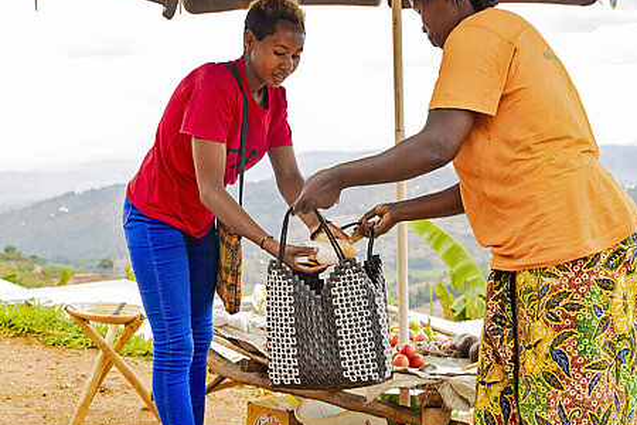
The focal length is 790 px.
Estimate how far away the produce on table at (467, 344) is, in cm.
340.8
